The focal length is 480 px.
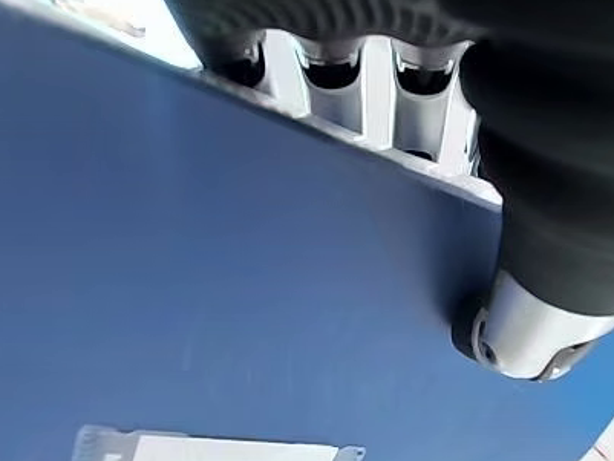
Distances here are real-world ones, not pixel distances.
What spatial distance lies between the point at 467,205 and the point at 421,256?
16mm

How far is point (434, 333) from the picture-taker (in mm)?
122

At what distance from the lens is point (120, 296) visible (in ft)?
0.35

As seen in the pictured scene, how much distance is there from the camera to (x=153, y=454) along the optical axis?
0.389ft

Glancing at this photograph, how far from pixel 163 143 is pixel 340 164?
0.106ft

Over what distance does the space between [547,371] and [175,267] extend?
0.272ft

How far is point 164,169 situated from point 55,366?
0.05 metres

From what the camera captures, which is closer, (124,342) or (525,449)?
(124,342)

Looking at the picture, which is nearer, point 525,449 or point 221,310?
point 221,310

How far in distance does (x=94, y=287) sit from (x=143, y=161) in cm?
3.0

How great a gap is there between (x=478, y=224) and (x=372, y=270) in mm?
27

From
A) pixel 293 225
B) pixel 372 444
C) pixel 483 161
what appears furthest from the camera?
pixel 372 444

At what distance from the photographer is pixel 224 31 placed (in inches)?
3.61

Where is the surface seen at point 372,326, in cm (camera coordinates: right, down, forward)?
(1.7, 2.4, 11.8)

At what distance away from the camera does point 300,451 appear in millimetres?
127

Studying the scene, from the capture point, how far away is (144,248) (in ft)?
0.34

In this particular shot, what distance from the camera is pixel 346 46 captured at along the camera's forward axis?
11.3 centimetres

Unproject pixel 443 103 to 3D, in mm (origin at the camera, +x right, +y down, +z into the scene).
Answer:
(37, -34, 130)

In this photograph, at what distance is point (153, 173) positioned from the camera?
97 millimetres

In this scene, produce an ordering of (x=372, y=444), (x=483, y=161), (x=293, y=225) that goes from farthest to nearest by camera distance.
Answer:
1. (x=372, y=444)
2. (x=293, y=225)
3. (x=483, y=161)

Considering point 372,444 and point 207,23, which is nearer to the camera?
point 207,23

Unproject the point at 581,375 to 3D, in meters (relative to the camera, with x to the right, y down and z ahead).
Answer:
(0.080, 0.042, 0.127)

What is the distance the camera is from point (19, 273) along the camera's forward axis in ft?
0.34
